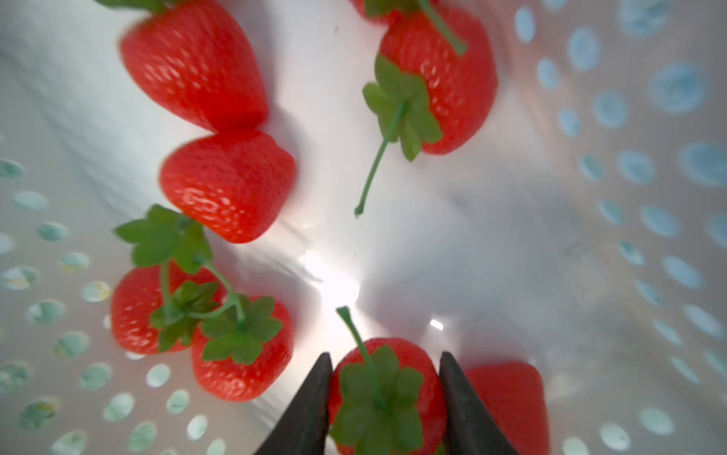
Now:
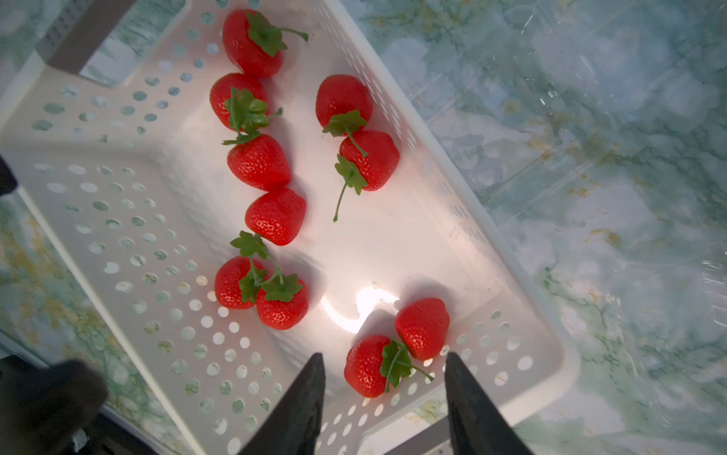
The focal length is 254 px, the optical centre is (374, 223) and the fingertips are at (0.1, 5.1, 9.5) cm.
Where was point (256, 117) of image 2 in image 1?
out of view
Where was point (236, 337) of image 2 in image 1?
[164, 394]
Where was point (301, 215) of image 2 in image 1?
[283, 187]
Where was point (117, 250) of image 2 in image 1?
out of view
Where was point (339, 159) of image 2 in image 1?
[378, 72]
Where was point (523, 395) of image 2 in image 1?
out of view
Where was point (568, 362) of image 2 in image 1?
out of view
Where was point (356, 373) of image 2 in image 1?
out of view
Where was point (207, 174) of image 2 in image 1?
[109, 90]
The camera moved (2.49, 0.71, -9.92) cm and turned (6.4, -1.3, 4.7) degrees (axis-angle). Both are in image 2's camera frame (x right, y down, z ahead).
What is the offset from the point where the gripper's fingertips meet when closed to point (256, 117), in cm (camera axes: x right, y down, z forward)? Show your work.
Same point in image 1: out of view, so can't triangulate
Depth by eye ≈ 19.5 cm
Right of the camera ≈ -9.1 cm
Down from the camera ≈ -7.6 cm
From the fingertips = (right, down, depth) - fingertips = (-9.1, -7.6, 19.5) - (0.1, 5.1, 9.5) = (-9.2, -12.7, 10.0) cm
Is that point where the fingertips would close? no
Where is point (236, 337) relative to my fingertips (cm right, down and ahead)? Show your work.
Same point in image 1: (164, 394)
Lens distortion: small
Corrected for the turn = (164, 394) rotated by (-6.4, 1.3, -4.7) degrees = (172, 453)
Disparity in y = 453 - 337 = 116 px
Pixels from centre = 453 - 223 = 230 px
Depth = (focal length * move down - pixels from centre * move ahead) / disparity = (254 * 0.71 - 230 * (-9.92)) / 116 = (180.34 - (-2281.6)) / 116 = 2461.94 / 116 = 21.2 cm
Right of the camera ≈ -11.6 cm
Down from the camera ≈ 8.9 cm
From the fingertips = (right, down, depth) - fingertips = (-11.6, 8.9, 21.2) - (0.1, 5.1, 9.5) = (-11.7, 3.8, 11.7) cm
Is that point where the fingertips would close? no
